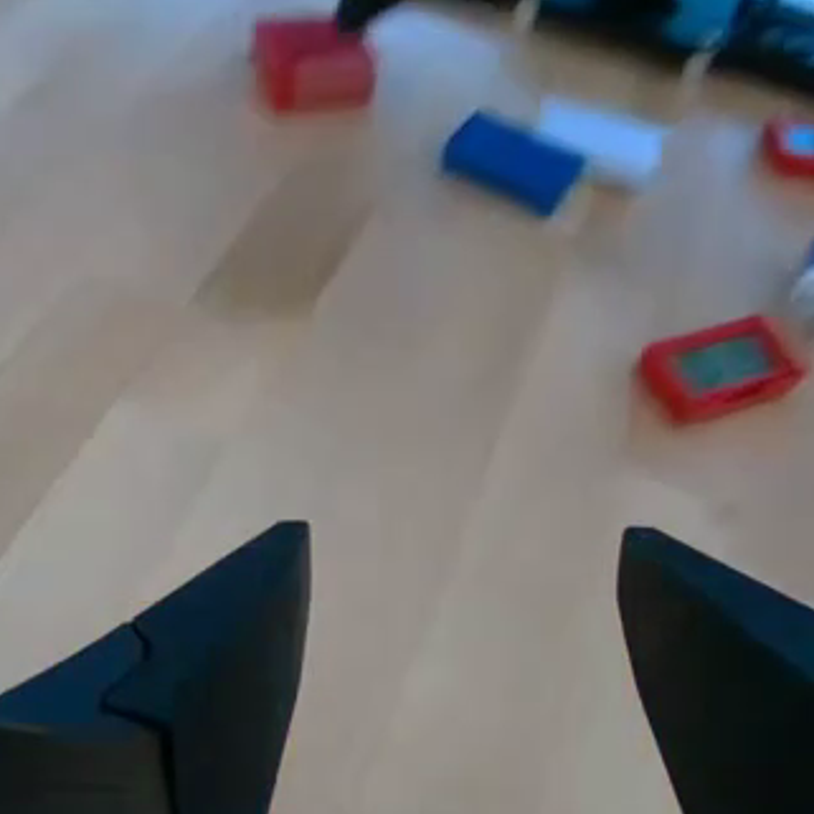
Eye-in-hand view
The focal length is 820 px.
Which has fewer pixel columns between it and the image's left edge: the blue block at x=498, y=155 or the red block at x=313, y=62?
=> the red block
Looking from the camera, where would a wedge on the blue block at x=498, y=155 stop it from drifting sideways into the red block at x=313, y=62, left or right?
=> left
